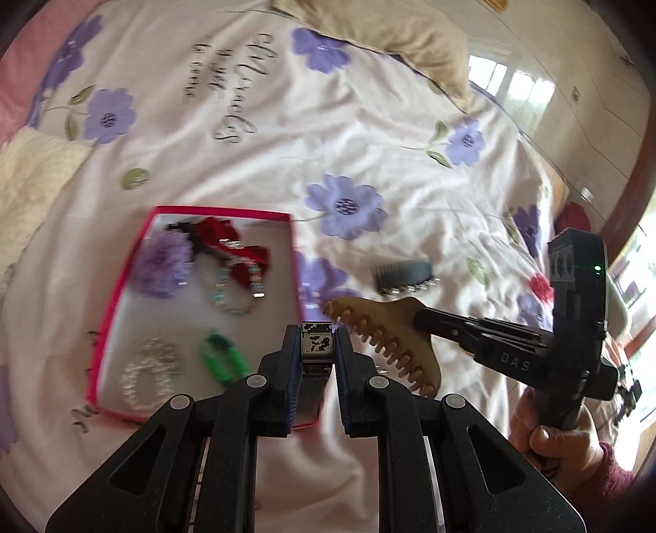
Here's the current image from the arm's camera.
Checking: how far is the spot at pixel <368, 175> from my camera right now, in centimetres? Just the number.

51.5

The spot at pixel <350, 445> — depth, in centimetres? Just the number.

19.1

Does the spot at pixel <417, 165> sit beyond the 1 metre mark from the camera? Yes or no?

no

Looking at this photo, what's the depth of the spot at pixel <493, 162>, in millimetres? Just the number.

625

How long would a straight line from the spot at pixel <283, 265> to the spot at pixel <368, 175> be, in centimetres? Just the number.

31.5

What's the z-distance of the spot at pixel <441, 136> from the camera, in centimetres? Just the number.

56.0

